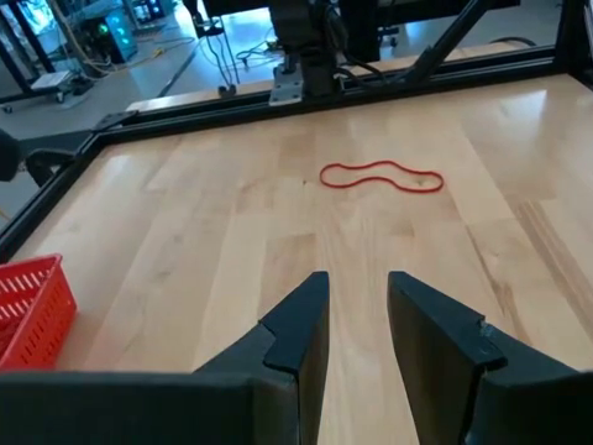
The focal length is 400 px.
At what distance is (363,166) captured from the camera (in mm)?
467

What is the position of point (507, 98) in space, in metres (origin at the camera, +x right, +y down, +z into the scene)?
(0.288, -0.170, 0.528)

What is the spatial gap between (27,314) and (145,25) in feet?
18.271

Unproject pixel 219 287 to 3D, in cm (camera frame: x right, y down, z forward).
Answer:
(-6.8, 5.8, 36.2)

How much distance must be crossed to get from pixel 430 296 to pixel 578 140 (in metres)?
0.455

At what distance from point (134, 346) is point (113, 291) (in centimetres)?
8.0

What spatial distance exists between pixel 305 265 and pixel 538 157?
27.9cm

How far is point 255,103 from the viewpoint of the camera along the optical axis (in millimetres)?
660

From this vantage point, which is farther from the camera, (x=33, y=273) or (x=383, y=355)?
(x=33, y=273)

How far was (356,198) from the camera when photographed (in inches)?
16.68

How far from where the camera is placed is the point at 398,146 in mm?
487

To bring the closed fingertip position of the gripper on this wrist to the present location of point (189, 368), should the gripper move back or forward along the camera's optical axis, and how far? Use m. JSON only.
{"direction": "forward", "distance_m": 0.194}

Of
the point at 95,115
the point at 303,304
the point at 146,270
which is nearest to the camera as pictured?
the point at 303,304

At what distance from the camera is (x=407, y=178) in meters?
0.433

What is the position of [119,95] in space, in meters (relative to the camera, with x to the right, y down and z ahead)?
(-1.572, -1.127, 3.667)

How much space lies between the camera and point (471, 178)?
0.409 meters

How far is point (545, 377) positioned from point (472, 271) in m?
0.283

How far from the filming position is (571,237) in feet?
1.050

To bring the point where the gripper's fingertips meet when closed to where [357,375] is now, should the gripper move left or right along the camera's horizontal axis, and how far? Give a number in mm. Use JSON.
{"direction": "right", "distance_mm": 24}

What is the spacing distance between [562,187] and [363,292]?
227 millimetres

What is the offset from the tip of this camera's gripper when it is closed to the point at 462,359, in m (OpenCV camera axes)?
(0.009, 0.001, -0.047)

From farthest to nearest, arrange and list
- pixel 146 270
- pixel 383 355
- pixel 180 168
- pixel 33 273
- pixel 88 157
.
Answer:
pixel 88 157 → pixel 180 168 → pixel 146 270 → pixel 33 273 → pixel 383 355

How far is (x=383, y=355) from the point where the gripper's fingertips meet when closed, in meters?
0.187

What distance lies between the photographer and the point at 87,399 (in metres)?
0.035

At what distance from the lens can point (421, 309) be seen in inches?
3.10

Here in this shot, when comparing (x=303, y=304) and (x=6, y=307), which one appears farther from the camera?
(x=6, y=307)

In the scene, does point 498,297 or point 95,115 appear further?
point 95,115
